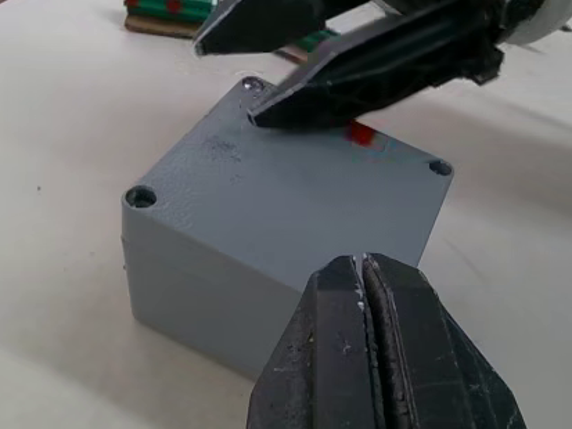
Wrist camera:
camera range to the spot at pixel (341, 209) (cm) = 14.2
camera range to the lid at pixel (281, 183) (cm) = 14.7
camera range to the spot at pixel (281, 112) (cm) = 16.3
camera range to the spot at pixel (237, 137) (cm) = 15.8
camera range to the spot at pixel (128, 324) (cm) = 17.7
camera range to the spot at pixel (118, 38) (cm) = 28.1
the spot at pixel (387, 4) depth estimate (cm) = 20.2
